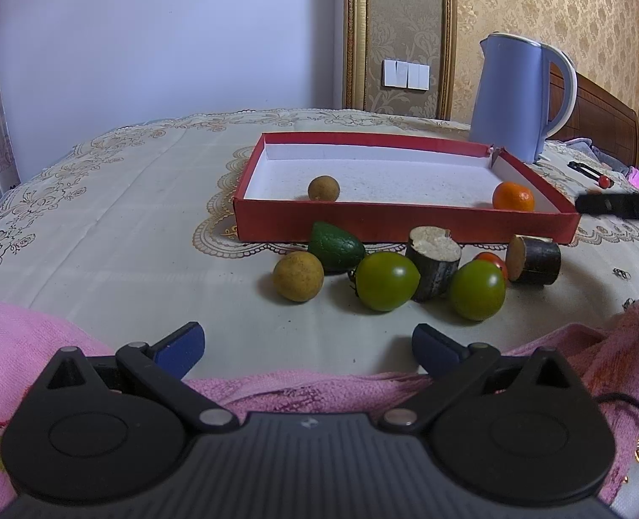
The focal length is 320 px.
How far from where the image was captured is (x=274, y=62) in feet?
2.71

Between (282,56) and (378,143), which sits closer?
(378,143)

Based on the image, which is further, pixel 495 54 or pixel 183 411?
pixel 495 54

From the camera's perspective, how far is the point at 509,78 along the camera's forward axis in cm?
39.5

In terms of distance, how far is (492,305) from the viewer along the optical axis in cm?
15.1

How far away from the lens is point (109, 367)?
7.8 centimetres

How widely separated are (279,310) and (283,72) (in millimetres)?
919

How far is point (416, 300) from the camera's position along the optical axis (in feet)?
0.57

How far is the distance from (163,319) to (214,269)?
0.164 ft

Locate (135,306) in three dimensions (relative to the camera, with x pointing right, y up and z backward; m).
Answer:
(-0.108, -0.028, -0.162)

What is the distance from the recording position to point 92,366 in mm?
75

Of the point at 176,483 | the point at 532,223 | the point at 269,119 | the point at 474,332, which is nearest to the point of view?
the point at 176,483

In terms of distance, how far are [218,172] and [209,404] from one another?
31.4 cm

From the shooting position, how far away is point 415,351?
13.1 cm

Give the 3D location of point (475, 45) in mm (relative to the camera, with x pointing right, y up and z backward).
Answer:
(593, 791, -871)

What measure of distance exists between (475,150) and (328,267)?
30.9 centimetres

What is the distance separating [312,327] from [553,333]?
0.437ft

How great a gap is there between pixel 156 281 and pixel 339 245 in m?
0.12

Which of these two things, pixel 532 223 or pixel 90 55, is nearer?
pixel 532 223

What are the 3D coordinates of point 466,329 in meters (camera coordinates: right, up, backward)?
(0.081, -0.039, -0.157)

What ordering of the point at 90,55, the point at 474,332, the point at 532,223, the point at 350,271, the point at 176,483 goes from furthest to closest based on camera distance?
1. the point at 90,55
2. the point at 532,223
3. the point at 350,271
4. the point at 474,332
5. the point at 176,483

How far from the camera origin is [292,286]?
16.3 centimetres

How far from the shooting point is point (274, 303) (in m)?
0.17
